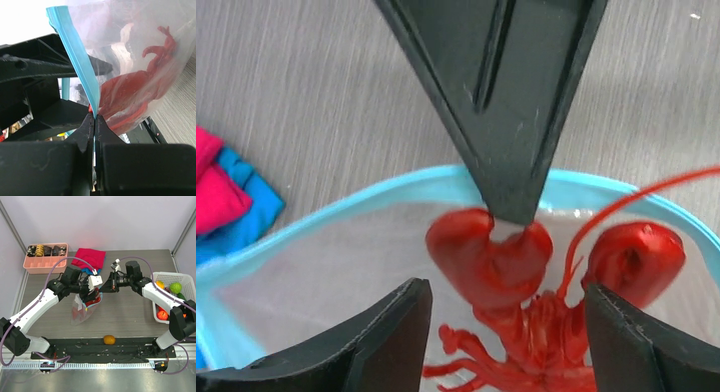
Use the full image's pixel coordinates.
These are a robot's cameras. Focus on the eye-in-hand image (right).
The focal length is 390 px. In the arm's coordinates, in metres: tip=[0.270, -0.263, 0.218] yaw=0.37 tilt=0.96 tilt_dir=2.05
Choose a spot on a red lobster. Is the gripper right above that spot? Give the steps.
Red lobster: at (535, 320)
Spot straight below the gripper: (507, 289)
Gap right in the picture ≈ 0.005 m
Gap up in the picture ≈ -0.018 m
Picture right, in the arm's axes = (cos(yaw), sin(yaw)) = (cos(0.37), sin(0.37)) = (0.932, 0.362)
Picture up, in the arm's axes = (-sin(yaw), cos(yaw)) = (-0.362, 0.932)
Move = gap right × picture right + gap up × picture up = 0.005 × (0.932, 0.362) + (-0.018) × (-0.362, 0.932) = (0.011, -0.015) m
Goal = tip + move = (0.270, -0.263) + (0.011, -0.015) = (0.281, -0.278) m
Distance to move = √(0.011² + (-0.015)²) = 0.019 m
Lined up (within 0.02 m)? 0.019 < 0.02, so yes
